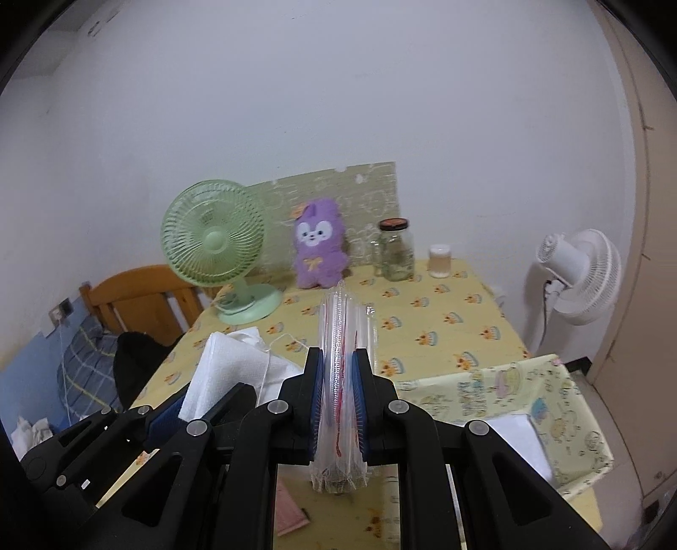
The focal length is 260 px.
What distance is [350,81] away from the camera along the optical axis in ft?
1.665

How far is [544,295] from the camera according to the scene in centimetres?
57.7

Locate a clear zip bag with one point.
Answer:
[342,321]

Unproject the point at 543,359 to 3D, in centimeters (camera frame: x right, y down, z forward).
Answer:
(22.3, 7.3, 20.9)

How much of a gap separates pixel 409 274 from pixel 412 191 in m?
0.226

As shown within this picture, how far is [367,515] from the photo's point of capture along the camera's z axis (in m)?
0.194

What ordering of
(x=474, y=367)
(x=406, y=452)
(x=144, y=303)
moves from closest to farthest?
(x=406, y=452) < (x=474, y=367) < (x=144, y=303)

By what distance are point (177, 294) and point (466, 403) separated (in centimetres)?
93.3

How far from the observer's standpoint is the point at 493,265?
70.8 cm

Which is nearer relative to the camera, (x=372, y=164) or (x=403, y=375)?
(x=403, y=375)

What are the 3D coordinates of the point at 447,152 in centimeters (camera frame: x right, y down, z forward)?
(29.4, -37.0, 57.6)

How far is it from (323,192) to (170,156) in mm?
514

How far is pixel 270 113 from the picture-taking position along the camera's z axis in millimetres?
562

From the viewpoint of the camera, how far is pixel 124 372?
661 mm

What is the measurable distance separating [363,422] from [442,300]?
0.493 meters

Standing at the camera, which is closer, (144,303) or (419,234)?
(419,234)

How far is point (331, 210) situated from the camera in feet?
2.109

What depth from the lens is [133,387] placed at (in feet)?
2.130
